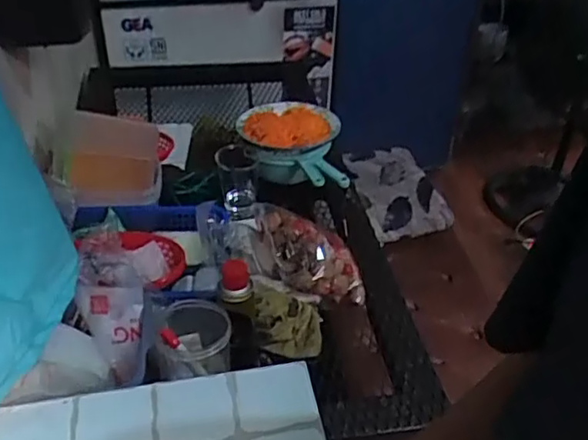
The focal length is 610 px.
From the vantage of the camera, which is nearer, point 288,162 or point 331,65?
point 288,162

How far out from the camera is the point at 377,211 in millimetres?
1704

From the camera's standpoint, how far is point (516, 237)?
2.379 m

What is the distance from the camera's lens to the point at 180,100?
177.8 cm

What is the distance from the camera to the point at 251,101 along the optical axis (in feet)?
5.615

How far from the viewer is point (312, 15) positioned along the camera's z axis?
96.29 inches

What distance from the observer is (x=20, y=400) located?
2.069 feet

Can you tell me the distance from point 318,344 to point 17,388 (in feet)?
1.434

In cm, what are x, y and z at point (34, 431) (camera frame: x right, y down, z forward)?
(-26.3, 21.4, 61.4)

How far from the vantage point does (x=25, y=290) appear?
0.647m

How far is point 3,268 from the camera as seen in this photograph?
620 millimetres

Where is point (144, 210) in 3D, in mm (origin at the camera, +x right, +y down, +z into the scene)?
(-266, -17, 1078)

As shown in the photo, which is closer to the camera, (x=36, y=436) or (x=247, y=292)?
(x=36, y=436)

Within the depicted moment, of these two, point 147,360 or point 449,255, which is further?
point 449,255

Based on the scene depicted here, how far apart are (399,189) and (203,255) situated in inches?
35.25

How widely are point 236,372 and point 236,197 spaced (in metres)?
0.616

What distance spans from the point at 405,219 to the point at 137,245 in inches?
34.84

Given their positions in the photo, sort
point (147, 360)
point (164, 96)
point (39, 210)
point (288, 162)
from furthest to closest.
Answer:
1. point (164, 96)
2. point (288, 162)
3. point (147, 360)
4. point (39, 210)

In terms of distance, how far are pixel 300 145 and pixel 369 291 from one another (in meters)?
0.387

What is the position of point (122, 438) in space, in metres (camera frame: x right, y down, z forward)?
(-0.171, 0.218, 0.606)

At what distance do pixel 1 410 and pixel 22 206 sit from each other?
21.1 centimetres

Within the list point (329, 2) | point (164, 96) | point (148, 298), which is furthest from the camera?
point (329, 2)

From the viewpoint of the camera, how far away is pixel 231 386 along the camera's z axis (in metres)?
0.652
